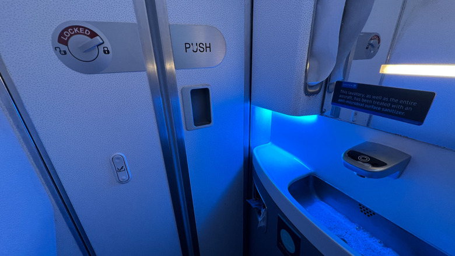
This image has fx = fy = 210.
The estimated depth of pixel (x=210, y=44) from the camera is 38 cm.
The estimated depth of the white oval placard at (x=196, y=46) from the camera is 37 cm.
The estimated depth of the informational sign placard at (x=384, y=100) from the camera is 29 cm.
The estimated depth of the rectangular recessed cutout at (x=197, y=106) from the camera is 42 cm.
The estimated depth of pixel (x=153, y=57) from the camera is 35 cm.
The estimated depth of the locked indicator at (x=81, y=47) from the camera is 30 cm.
